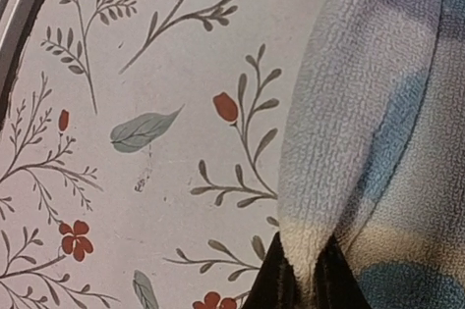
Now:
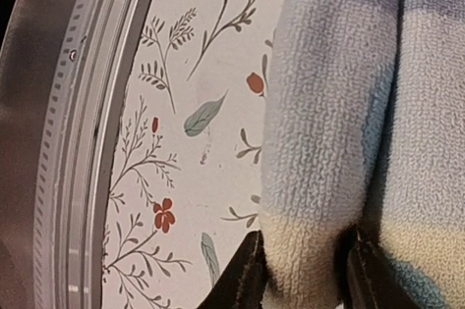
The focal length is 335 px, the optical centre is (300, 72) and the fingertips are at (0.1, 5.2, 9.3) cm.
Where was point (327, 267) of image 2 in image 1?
out of view
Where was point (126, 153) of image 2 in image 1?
[16, 146]
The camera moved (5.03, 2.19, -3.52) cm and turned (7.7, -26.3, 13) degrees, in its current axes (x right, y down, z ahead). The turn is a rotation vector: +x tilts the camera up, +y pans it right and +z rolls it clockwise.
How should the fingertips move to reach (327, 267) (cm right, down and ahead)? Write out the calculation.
Same point in image 1: out of view, so can't triangulate
Depth by eye ≈ 7.8 cm
Right of the camera ≈ 0.7 cm
Down from the camera ≈ 5.2 cm
From the fingertips = (right, down, depth) - fingertips = (0.7, 5.2, 7.8) - (0.1, 5.2, 9.3) = (0.6, 0.0, -1.5) cm
Between the fingers? yes
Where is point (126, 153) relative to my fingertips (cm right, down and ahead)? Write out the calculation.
Same point in image 1: (16, 146)
Lens distortion: too large to triangulate
Depth by eye ≈ 17.8 cm
Right of the camera ≈ -10.4 cm
Down from the camera ≈ 4.9 cm
From the fingertips = (right, down, depth) - fingertips = (-10.4, 4.9, 17.8) - (0.1, 5.2, 9.3) = (-10.5, -0.3, 8.5) cm
Between the fingers? no
